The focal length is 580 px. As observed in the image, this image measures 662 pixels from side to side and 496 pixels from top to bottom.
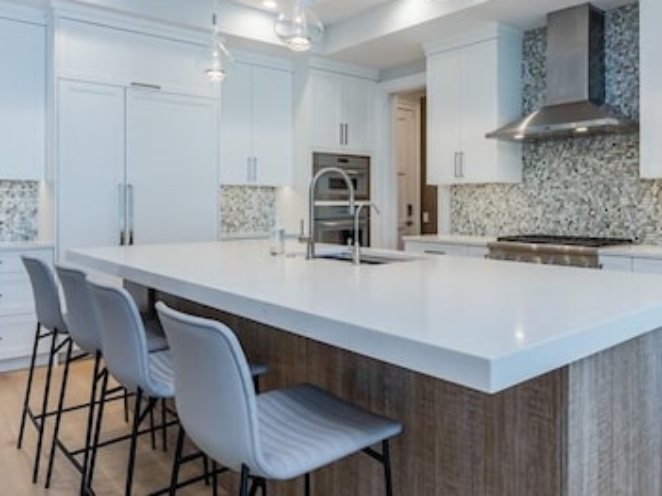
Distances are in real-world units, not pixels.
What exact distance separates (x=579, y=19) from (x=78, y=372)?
423cm

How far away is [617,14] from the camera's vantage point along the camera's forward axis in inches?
148

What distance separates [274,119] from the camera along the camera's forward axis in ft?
18.7

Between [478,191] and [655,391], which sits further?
[478,191]

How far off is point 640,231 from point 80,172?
4006 millimetres

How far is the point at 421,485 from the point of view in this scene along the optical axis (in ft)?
5.04

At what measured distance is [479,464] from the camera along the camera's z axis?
1359 mm

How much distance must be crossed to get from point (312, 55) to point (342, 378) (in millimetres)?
4337

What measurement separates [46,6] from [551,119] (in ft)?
12.0

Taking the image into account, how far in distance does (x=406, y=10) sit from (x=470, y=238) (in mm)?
1889

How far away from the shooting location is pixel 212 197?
5.15 meters

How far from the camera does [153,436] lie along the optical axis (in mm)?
3074

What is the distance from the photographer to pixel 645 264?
3.09 metres

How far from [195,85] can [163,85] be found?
0.83 feet

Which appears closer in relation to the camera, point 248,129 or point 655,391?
point 655,391

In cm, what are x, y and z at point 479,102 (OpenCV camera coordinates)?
(120, -117, 448)

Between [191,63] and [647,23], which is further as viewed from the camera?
[191,63]

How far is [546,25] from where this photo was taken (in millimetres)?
4179

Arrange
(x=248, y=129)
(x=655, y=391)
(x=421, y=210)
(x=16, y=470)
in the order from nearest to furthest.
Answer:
(x=655, y=391)
(x=16, y=470)
(x=248, y=129)
(x=421, y=210)

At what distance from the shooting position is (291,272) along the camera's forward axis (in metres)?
2.18

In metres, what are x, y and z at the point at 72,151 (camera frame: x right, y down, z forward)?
(-1.79, -0.70, 4.52)

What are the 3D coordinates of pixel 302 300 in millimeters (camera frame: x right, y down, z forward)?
(-62, 133, 1556)

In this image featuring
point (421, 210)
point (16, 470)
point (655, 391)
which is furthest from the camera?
point (421, 210)
